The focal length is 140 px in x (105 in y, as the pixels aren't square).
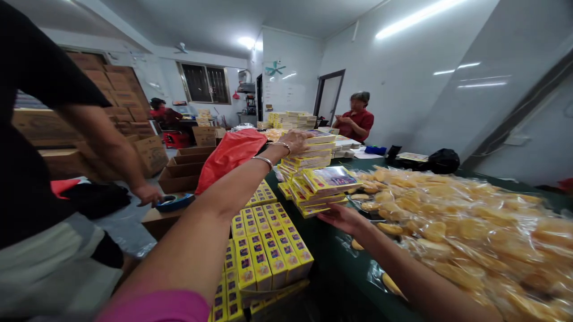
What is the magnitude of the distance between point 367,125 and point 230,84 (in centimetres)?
436.3

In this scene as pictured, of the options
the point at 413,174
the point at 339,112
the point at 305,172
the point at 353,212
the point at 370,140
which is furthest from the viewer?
the point at 339,112

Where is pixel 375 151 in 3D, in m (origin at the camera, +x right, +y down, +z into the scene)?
(0.727, -0.105, 1.121)

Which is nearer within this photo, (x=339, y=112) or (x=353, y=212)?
(x=353, y=212)

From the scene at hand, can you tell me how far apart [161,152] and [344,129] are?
8.670 feet

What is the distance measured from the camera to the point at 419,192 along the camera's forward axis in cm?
45.5

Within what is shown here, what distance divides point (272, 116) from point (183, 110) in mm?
3709

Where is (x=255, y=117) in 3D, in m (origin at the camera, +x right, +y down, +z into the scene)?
(-0.783, -1.554, 3.802)

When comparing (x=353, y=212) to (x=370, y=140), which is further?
(x=370, y=140)

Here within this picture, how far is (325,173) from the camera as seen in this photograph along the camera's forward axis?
0.41 meters

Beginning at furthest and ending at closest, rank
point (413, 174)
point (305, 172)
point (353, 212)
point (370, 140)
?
point (370, 140) → point (413, 174) → point (305, 172) → point (353, 212)

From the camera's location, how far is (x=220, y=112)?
15.627 feet

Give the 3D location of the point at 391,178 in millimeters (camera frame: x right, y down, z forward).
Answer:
(445, 94, 581)

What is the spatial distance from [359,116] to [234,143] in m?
1.43

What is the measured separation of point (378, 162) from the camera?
968 millimetres

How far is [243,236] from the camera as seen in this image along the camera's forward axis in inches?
12.72

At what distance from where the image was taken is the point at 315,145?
0.43 metres

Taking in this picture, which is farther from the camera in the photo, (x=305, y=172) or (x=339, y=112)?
(x=339, y=112)

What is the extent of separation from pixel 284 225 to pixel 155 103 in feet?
11.19

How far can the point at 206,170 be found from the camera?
816 millimetres

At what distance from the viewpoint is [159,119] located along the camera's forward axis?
2635mm

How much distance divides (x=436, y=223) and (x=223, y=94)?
18.204 ft

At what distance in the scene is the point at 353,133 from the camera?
1577 mm
